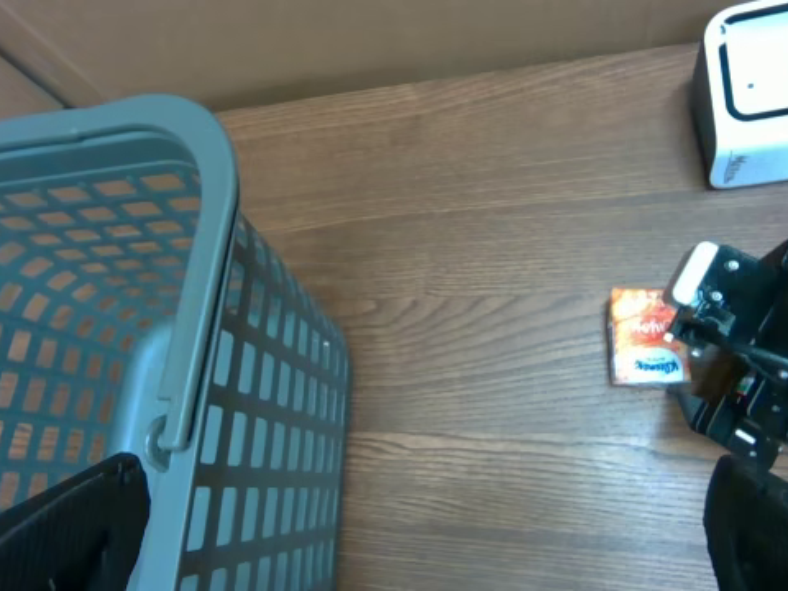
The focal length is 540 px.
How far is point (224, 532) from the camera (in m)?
0.254
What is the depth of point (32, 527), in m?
0.069
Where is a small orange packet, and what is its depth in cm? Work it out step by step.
Pixel: (650, 360)
Edge pixels: (646, 289), (651, 384)
Size in the image = √((651 - 646)² + (384 - 289)²) = 95 px
Real size ≈ 7.5 cm
Distance = focal length × real size / size in the image = 540 × 7.5 / 95 = 42.6 cm
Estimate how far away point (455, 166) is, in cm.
53.9
